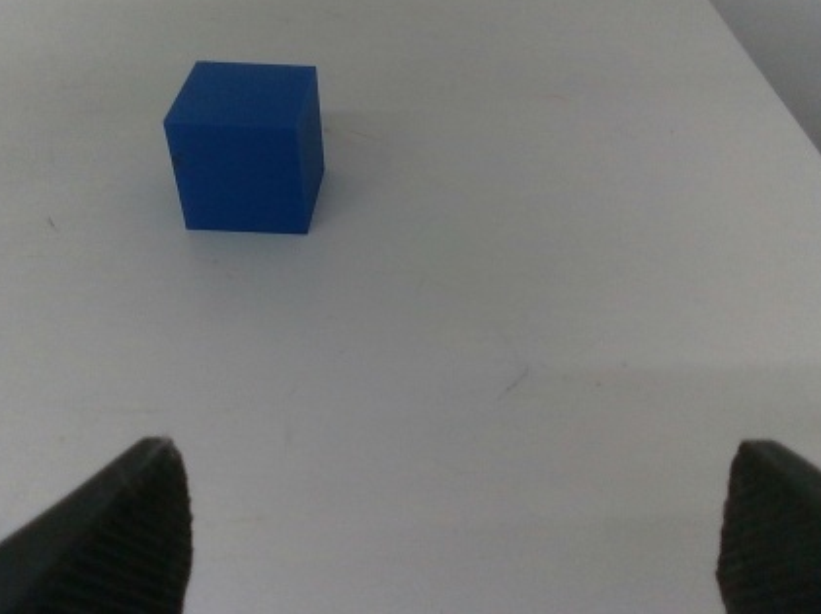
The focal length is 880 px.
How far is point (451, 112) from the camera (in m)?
0.448
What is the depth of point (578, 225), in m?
0.373
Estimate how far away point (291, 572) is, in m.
0.248
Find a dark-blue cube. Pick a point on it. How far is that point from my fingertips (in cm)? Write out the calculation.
Where the fingertips would meet: at (454, 505), depth ≈ 11.9 cm
Dark-blue cube: at (244, 145), depth ≈ 33.9 cm
Ahead = object depth - fingertip depth = 33.9 - 11.9 = 22.0 cm
Right of the fingertips ≈ -6.7 cm
Down from the fingertips ≈ -7.9 cm
Total distance = sqrt(ahead^2 + right^2 + down^2) = sqrt(22.0^2 + (-6.7)^2 + (-7.9)^2) = 24.3 cm
